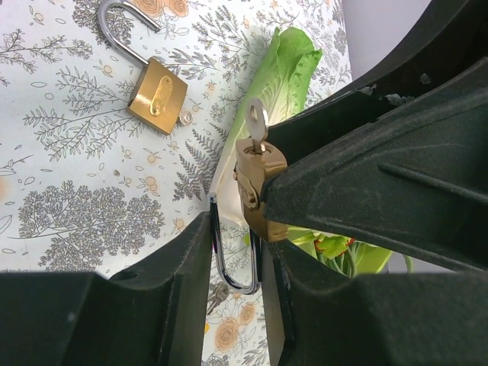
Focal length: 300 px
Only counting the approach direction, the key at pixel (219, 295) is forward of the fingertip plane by 2.0 in.
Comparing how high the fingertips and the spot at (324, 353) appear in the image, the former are higher.
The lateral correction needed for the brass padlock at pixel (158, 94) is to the left.
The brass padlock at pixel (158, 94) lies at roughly 12.2 in from the camera.
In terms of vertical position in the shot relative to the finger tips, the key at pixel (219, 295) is further down.
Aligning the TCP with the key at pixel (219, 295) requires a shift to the left.
